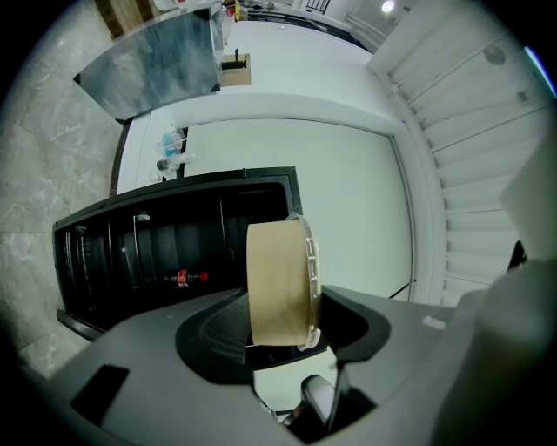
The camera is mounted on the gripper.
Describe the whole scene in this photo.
A gripper holds a round-edged tan object with a clear rim in front of a black bin or case that has a dark bottle with red parts inside. Behind it are a pale flat surface and some clear items, with a grey marbled surface at one side. The view is rotated and has dark, rounded corners.
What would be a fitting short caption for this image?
Gripper holding a tan object near a black bin
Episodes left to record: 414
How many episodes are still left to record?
There are 414 episodes left to record.
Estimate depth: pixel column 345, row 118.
From the lens, pixel column 345, row 118 is about 91.5 centimetres away.
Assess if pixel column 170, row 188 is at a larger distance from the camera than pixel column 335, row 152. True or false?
false
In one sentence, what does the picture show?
A wide-angle, sideways view shows a gripper with a tan item between its dark fingertips, beside an open black container.
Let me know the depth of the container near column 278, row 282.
The estimated depth of the container near column 278, row 282 from the camera is 8.2 centimetres.
